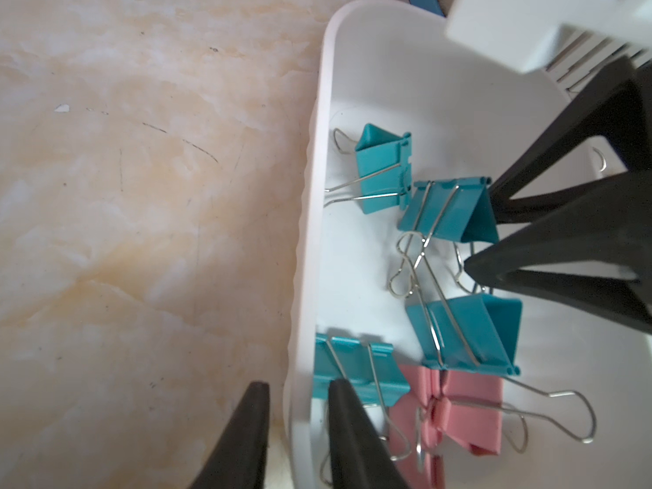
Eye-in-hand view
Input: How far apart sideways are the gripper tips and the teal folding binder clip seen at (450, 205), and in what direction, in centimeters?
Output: Right: 8.4 cm.
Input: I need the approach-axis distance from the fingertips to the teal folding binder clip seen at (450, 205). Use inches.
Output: About 3.3 in.
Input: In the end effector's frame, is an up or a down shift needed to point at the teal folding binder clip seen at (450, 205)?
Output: Up.
